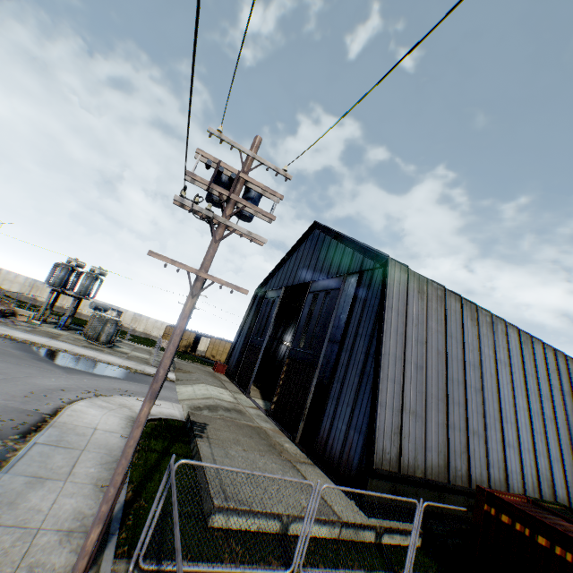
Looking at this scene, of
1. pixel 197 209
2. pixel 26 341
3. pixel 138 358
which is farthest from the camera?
pixel 138 358

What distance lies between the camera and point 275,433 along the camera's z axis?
16.8m

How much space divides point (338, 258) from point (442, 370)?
9705 millimetres

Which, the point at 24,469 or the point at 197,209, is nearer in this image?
the point at 197,209

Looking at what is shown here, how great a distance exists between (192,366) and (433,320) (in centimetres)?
2561

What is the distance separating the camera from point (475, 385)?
50.3ft

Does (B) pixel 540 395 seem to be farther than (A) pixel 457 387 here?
Yes

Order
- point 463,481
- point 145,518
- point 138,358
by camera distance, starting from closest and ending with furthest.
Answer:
point 145,518
point 463,481
point 138,358

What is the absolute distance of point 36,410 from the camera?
11.3 m

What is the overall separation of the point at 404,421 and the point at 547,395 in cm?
1328

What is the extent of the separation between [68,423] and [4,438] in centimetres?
200

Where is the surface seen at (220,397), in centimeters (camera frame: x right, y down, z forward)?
(-487, 824, 2119)

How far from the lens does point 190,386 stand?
76.7 ft

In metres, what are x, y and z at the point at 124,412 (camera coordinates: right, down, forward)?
(-7.71, 6.00, 13.67)

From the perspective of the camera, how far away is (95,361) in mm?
22438

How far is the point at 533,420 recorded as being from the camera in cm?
1684

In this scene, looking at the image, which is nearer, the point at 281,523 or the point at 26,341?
the point at 281,523

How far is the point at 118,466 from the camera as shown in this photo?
18.5 ft

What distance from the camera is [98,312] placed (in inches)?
1137

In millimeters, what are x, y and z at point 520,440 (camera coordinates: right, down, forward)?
(12852, 8478, 15727)

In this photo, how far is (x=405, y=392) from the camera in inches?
501

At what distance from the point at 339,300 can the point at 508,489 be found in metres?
12.5

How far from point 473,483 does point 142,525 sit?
45.8ft
